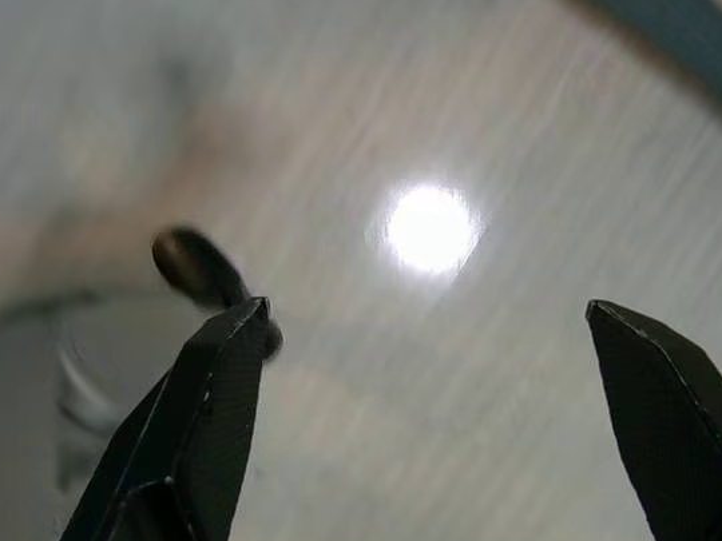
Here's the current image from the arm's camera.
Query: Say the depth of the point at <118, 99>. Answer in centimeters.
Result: 55.3
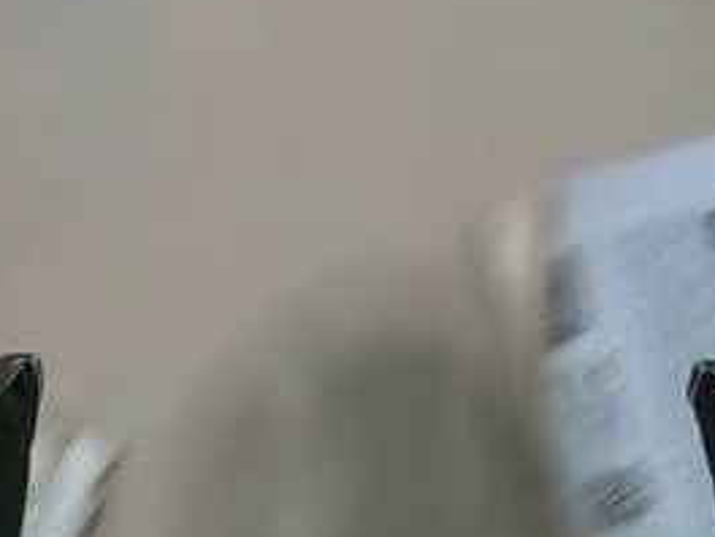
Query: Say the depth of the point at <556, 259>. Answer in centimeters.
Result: 30.2
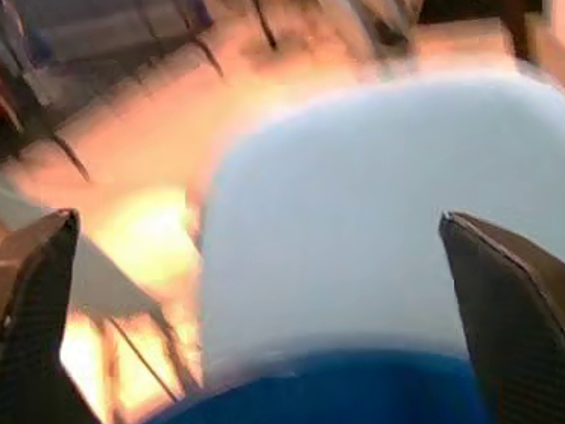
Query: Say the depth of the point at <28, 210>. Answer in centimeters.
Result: 93.6
